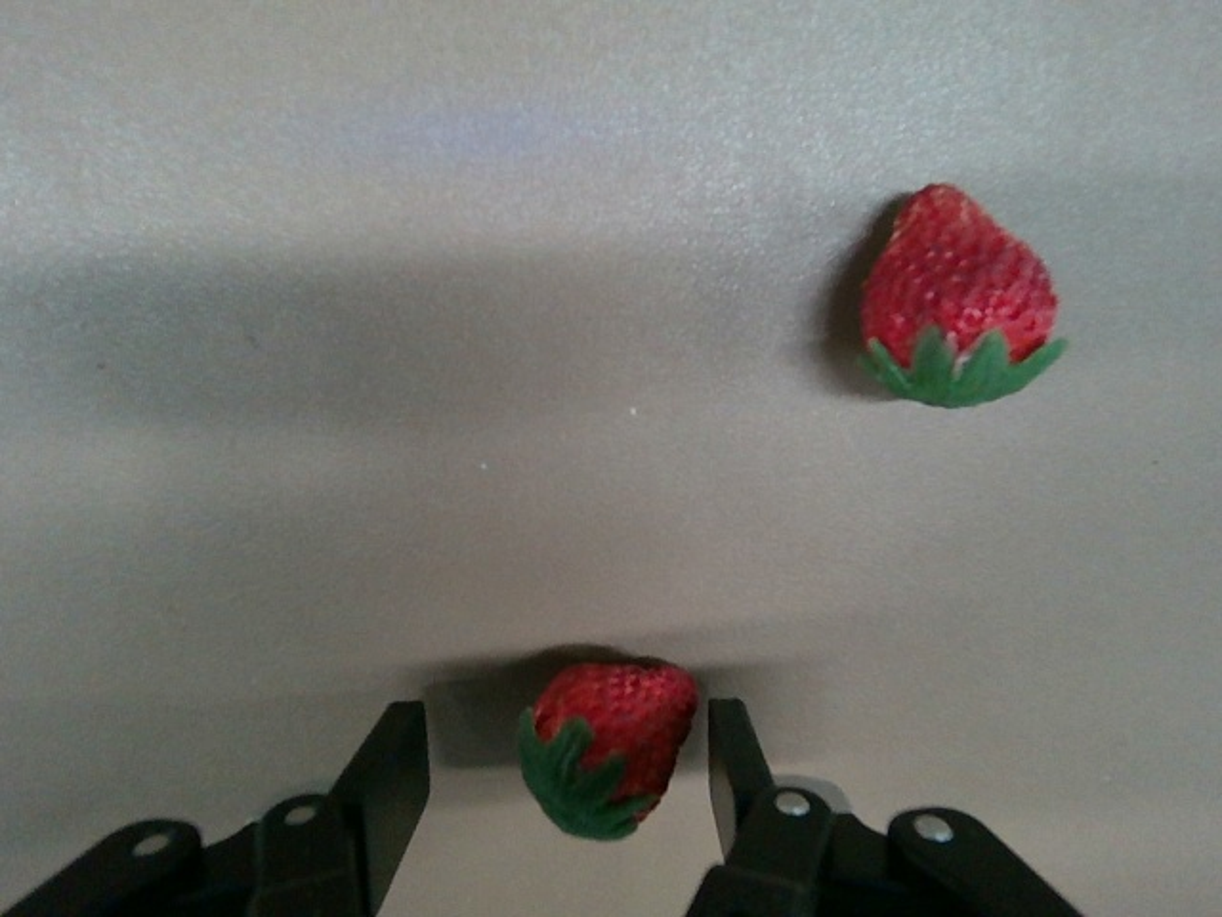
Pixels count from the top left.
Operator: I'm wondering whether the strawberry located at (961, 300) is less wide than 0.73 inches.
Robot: no
